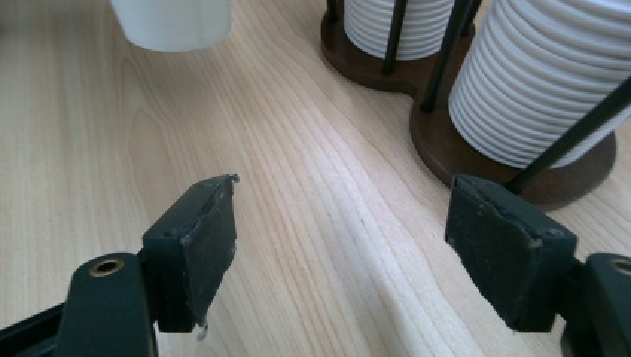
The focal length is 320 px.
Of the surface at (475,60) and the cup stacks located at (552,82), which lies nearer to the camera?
the cup stacks located at (552,82)
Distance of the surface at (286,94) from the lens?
21.8 centimetres
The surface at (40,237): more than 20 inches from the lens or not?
no
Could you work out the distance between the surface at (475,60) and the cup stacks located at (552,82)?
3.9 centimetres
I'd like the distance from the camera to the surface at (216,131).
20.7 centimetres
